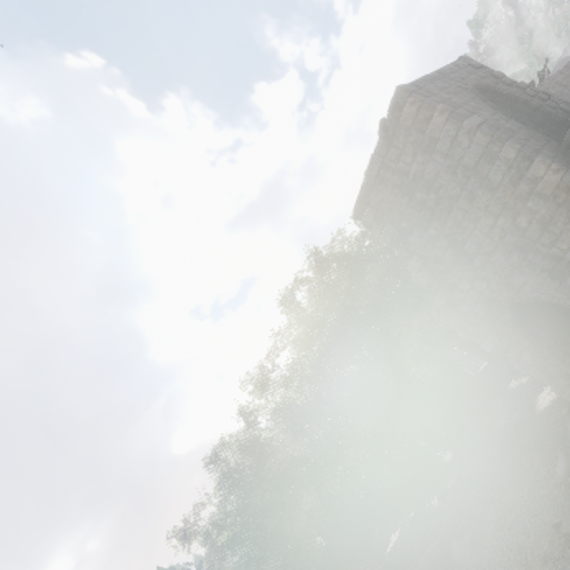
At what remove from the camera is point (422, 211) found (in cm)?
1612

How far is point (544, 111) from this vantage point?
16.7 meters

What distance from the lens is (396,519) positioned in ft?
120

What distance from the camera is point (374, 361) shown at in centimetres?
2264

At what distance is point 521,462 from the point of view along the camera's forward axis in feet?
63.9

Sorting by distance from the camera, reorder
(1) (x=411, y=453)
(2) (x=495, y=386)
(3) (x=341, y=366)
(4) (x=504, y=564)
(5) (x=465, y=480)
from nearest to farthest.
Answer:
(4) (x=504, y=564), (3) (x=341, y=366), (5) (x=465, y=480), (2) (x=495, y=386), (1) (x=411, y=453)

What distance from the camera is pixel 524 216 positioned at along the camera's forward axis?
14.5 m

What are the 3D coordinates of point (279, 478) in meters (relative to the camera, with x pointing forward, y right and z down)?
(25.61, -0.19, 9.80)

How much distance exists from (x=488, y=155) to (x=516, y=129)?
1.43 m

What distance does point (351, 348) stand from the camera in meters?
20.9

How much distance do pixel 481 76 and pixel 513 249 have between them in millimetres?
6447

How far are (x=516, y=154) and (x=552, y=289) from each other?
13.1ft

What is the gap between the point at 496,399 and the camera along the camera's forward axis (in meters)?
31.9

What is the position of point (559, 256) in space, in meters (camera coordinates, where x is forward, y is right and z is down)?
(14.36, 7.68, -0.76)

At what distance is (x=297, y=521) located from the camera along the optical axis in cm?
2284

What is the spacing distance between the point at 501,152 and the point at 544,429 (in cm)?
1124

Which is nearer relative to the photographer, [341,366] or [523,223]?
[523,223]

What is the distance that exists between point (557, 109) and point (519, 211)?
17.1ft

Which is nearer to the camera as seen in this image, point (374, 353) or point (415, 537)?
point (374, 353)

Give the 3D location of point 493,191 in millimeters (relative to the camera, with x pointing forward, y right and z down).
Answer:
(14682, 5849, -2514)

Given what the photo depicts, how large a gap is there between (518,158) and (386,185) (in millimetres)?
3896

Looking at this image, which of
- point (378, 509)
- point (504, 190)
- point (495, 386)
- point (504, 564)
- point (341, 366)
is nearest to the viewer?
point (504, 190)

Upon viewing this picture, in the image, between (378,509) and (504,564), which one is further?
(378,509)
